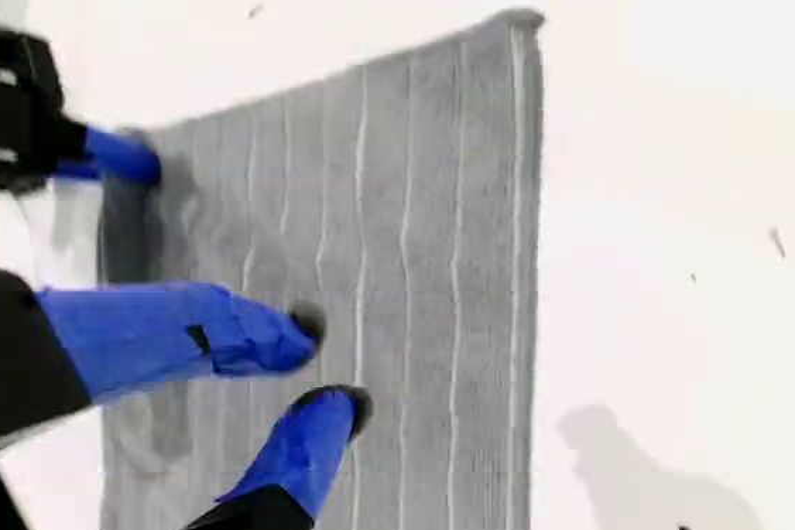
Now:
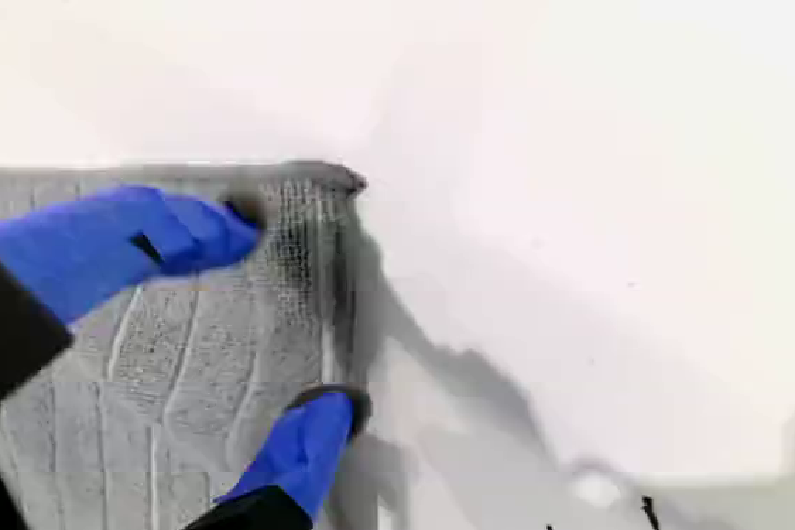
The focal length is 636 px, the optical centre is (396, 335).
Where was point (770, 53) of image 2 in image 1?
out of view
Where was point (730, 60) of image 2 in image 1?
out of view
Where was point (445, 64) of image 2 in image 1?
out of view
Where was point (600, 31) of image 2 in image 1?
out of view
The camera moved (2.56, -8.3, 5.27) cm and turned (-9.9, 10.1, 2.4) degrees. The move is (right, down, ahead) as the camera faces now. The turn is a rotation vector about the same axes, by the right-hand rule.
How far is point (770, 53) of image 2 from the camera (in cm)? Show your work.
Match in image 1: out of view, so can't triangulate
Depth ≈ 9.6 cm
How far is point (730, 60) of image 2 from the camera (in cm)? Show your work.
Match in image 1: out of view, so can't triangulate
Depth ≈ 9.9 cm
